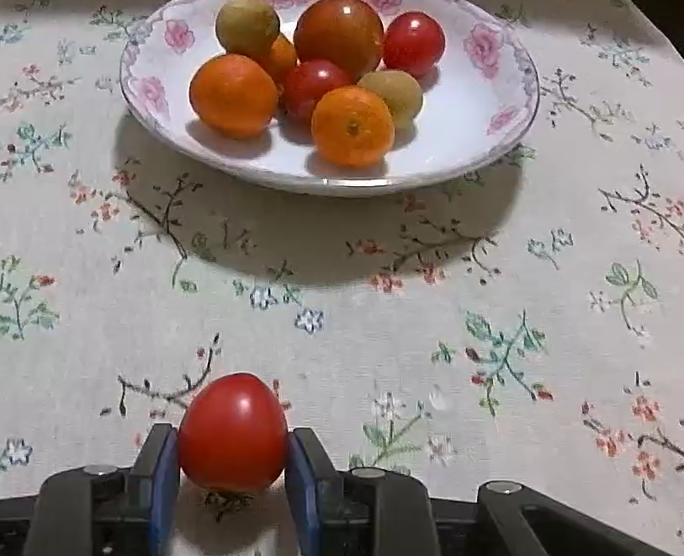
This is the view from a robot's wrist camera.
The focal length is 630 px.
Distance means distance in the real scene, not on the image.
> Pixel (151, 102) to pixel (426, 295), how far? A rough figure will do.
Roughly 14cm.
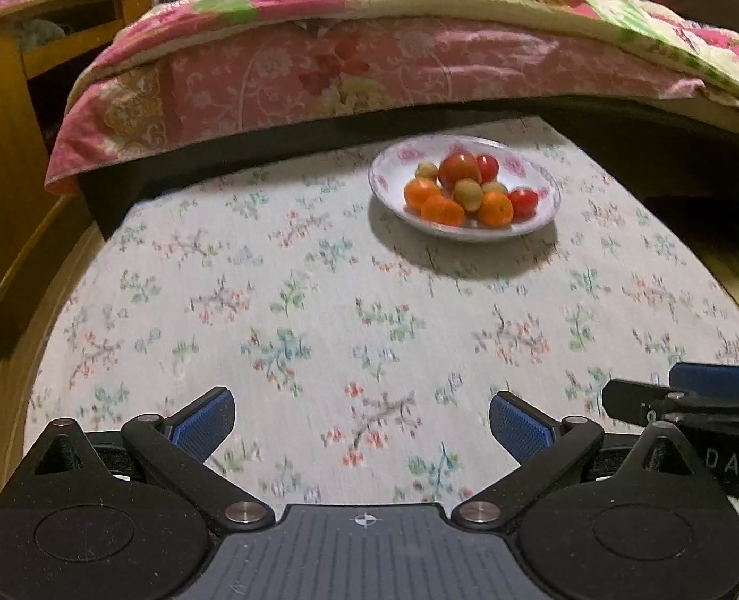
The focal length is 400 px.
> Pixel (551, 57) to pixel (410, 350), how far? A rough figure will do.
Roughly 44cm.
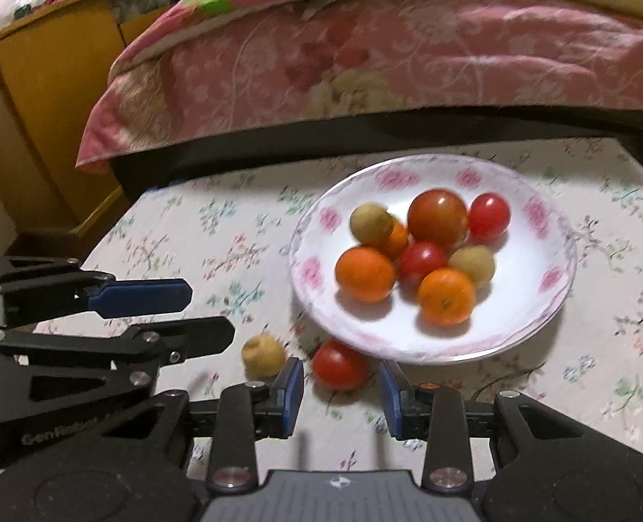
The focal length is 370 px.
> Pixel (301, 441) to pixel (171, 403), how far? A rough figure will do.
Roughly 12cm.
